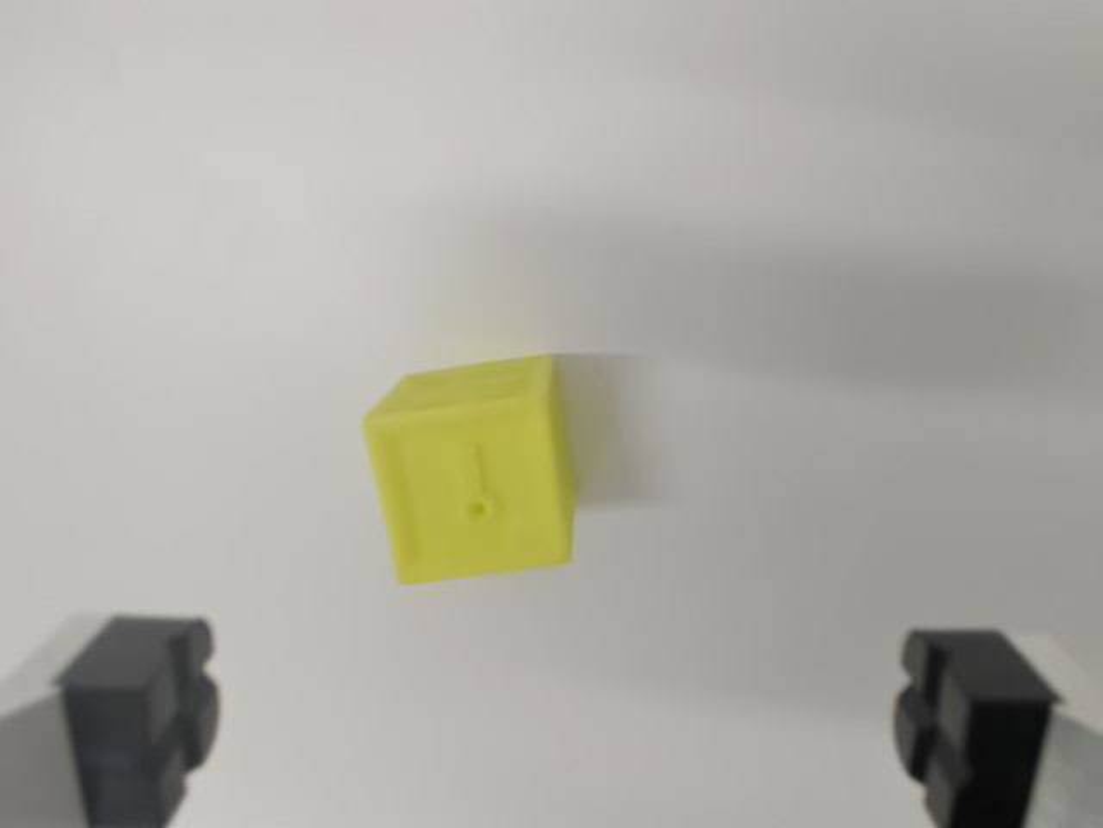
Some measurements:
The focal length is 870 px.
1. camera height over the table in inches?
about 11.5 inches
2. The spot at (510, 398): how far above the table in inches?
about 1.8 inches
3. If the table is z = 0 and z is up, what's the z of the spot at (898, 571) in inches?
about 0.0 inches
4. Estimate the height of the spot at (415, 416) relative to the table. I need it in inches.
about 1.8 inches
